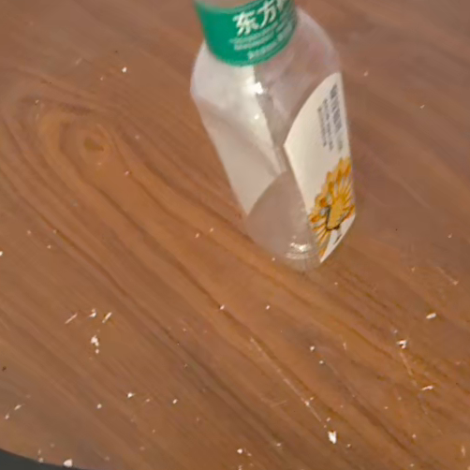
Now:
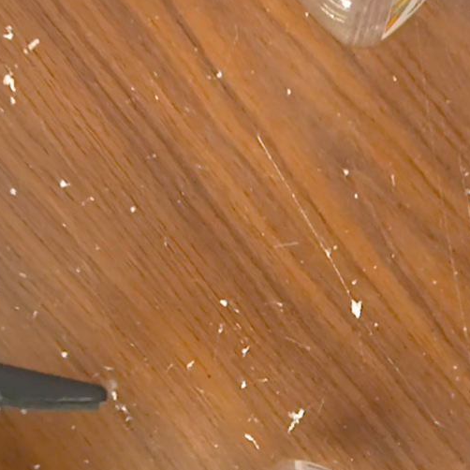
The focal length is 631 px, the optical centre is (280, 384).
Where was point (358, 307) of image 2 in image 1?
[333, 435]
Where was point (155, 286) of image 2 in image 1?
[192, 447]
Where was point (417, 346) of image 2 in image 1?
[380, 456]
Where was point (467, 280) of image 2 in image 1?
[409, 403]
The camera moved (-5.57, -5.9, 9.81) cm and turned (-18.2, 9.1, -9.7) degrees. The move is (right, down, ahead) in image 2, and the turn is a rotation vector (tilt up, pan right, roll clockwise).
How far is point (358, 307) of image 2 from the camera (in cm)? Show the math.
Match in image 1: (333, 435)
Lens distortion: small, but non-square pixels can throw off triangulation
Depth ≈ 26.8 cm
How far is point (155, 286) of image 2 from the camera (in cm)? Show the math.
Match in image 1: (192, 447)
Lens distortion: small, but non-square pixels can throw off triangulation
Depth ≈ 26.2 cm
